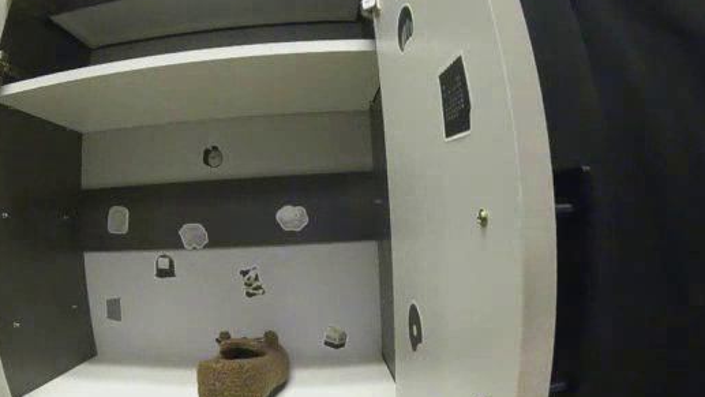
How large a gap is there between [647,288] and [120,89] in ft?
3.708

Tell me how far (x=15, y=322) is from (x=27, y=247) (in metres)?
0.130

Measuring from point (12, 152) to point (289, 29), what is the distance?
530 millimetres

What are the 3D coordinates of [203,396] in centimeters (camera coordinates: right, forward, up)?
(-16.9, 43.3, -25.9)

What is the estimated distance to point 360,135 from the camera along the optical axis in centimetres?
74.3

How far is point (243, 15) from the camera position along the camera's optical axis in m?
0.676

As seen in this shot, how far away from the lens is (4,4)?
0.407 metres

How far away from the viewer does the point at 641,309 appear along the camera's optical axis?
835 mm

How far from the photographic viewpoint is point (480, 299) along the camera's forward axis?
200 millimetres

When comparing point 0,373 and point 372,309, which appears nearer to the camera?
point 0,373

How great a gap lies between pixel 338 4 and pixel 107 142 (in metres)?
0.498

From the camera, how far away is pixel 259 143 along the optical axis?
727mm

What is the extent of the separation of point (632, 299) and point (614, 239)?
0.172 m

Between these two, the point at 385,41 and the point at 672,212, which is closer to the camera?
the point at 385,41

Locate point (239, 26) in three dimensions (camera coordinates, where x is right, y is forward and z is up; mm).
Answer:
(-201, 722, 360)

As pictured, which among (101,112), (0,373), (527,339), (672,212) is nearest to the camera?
(527,339)

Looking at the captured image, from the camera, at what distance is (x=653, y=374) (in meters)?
0.754

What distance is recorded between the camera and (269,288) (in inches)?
27.62

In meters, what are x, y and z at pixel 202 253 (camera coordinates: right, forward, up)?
(-0.253, 0.697, -0.104)

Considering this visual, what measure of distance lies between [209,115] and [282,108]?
0.417 feet

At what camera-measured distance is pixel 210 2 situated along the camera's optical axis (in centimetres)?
60.3

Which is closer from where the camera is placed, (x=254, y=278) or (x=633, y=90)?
(x=254, y=278)

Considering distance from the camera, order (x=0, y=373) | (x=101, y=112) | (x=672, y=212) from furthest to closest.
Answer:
(x=672, y=212) → (x=101, y=112) → (x=0, y=373)
